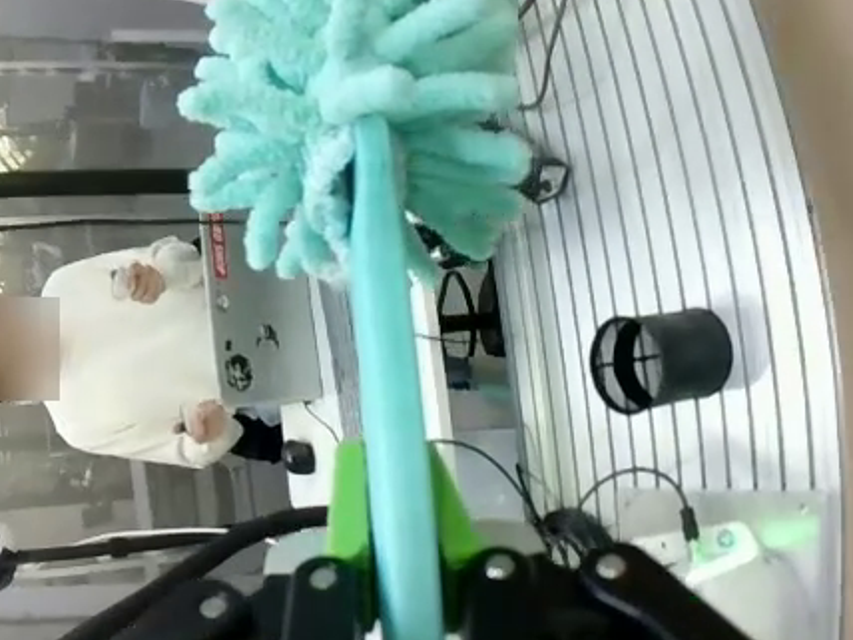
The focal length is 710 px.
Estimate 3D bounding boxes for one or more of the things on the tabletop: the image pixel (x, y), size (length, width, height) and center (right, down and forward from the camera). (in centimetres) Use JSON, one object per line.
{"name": "black cylindrical cup", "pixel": [636, 363], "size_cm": [7.7, 7.6, 9.7], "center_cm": [20.5, 3.4, 58.7]}

